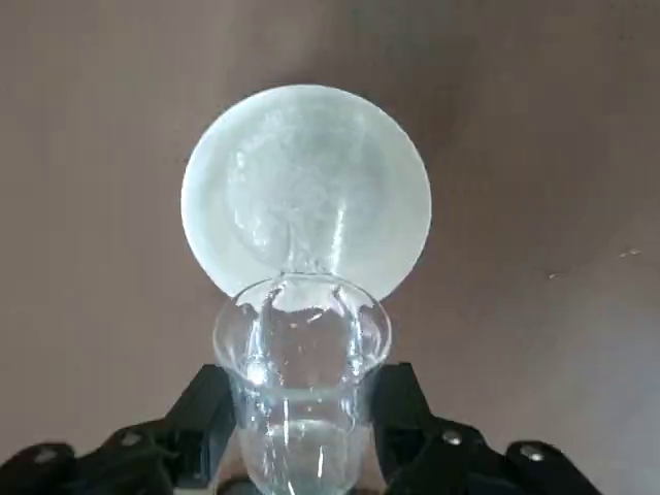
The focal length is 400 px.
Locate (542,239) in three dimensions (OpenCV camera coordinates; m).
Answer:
(0.131, -0.008, 0.248)

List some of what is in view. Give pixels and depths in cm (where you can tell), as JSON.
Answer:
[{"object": "white bowl", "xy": [306, 192], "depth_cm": 21.1}, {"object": "measuring cup", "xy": [301, 376]}]

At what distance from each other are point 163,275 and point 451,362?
0.675ft

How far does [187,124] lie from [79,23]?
6.6 centimetres

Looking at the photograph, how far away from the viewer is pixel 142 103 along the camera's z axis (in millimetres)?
210

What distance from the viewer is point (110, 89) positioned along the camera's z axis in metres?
0.207

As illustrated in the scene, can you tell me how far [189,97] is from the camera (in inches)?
8.24

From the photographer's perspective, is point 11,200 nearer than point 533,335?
Yes

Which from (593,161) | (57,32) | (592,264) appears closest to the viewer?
(57,32)

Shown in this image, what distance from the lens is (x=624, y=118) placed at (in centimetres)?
21.9

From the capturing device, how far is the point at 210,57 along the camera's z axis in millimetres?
202

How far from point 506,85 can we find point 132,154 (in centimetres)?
20.7

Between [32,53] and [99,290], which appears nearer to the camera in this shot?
[32,53]

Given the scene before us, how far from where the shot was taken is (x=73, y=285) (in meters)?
0.254

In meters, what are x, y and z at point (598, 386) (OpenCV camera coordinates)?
(0.201, 0.102, 0.299)

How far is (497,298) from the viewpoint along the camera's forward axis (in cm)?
26.5

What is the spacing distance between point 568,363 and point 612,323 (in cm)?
4.1

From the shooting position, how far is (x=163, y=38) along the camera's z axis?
0.198m
